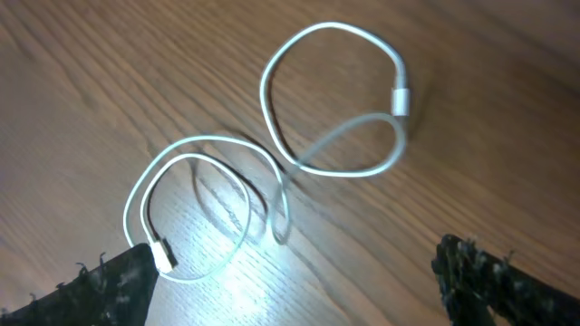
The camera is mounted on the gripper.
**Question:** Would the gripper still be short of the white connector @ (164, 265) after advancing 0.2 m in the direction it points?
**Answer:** no

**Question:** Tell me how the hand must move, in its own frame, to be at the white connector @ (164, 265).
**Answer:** The gripper should go 4.2 in left, 4.5 in down and 4.7 in forward.

